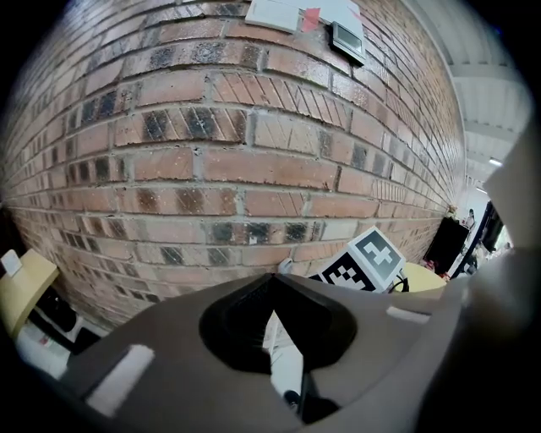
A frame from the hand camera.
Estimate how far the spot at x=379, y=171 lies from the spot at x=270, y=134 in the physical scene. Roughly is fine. ~11 inches
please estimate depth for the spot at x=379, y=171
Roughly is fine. ~10 inches
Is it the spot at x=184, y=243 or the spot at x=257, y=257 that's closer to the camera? the spot at x=184, y=243
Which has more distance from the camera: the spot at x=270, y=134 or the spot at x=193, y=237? the spot at x=193, y=237
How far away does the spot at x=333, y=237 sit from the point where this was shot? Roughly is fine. ~12 inches
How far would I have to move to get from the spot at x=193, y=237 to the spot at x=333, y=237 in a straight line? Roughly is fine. ~12 inches
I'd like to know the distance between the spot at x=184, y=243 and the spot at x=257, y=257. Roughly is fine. ~6 inches
